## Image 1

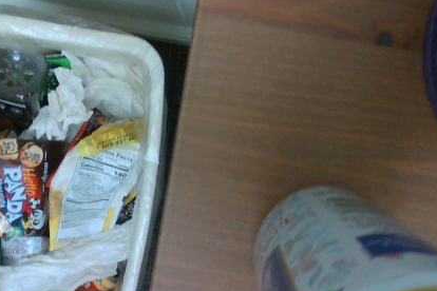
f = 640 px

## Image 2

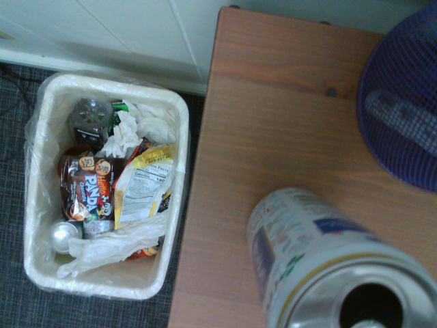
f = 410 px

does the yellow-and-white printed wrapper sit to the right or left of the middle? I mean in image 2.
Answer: left
